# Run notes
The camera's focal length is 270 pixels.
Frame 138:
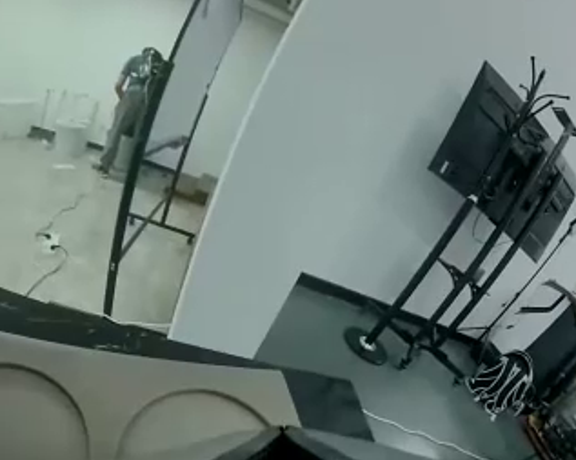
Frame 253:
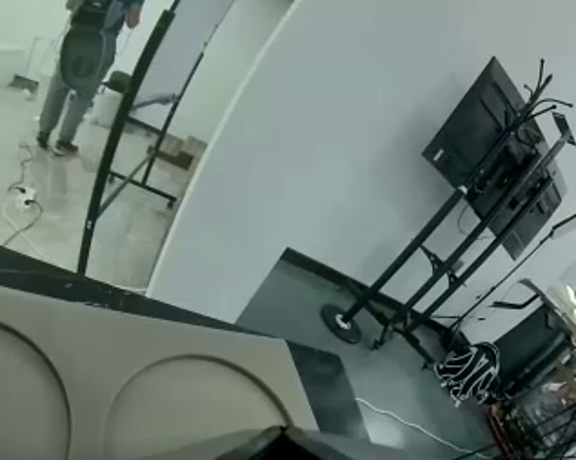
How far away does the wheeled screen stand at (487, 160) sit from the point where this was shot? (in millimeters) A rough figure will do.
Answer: 1137
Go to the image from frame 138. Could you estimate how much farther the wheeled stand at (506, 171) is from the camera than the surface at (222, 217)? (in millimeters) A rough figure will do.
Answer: 725
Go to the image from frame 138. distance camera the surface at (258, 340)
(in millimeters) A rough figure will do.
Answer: 688
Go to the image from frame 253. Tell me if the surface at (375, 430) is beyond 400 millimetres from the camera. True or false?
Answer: True.
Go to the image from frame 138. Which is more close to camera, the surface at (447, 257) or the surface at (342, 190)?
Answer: surface at (342, 190)
